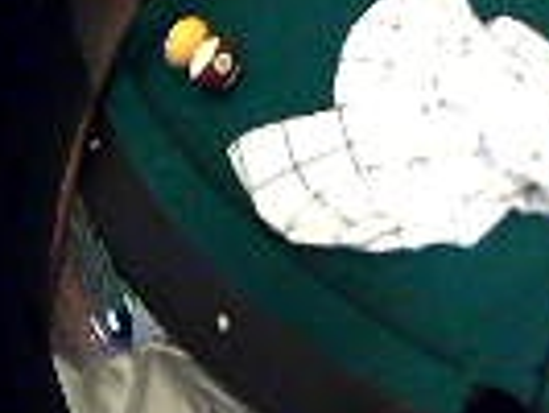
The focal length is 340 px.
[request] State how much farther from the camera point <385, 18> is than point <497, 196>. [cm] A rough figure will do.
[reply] Point <385, 18> sits 8 cm further back.
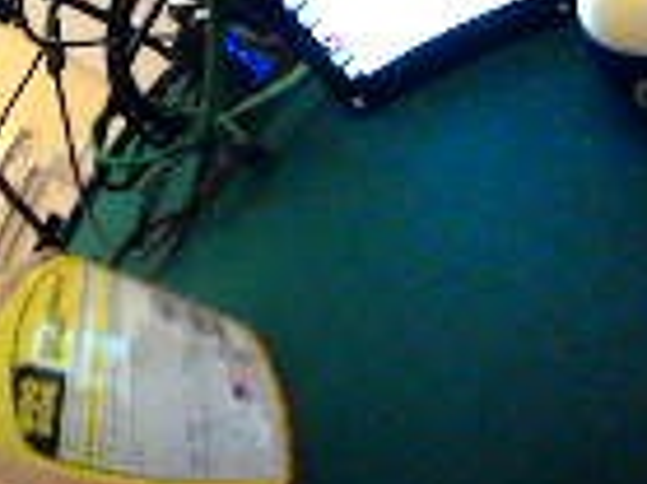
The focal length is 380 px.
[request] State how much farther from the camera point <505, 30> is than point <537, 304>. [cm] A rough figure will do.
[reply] Point <505, 30> sits 6 cm further back.
